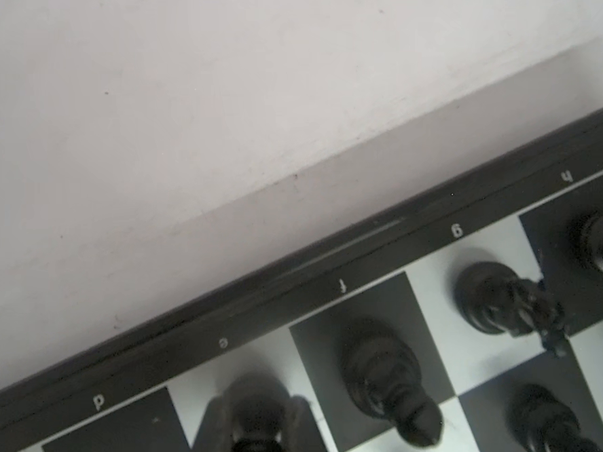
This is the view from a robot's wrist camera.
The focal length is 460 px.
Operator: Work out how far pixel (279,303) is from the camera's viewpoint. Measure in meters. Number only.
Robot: 0.128
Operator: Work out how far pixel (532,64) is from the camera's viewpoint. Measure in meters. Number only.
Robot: 0.156
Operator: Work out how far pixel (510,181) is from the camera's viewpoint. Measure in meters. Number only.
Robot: 0.134
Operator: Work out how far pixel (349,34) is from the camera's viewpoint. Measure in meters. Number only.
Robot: 0.147
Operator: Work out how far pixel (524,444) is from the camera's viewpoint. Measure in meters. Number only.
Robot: 0.137
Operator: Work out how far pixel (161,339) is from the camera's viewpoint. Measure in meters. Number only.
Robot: 0.124
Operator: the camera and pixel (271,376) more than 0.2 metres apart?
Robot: Nope.
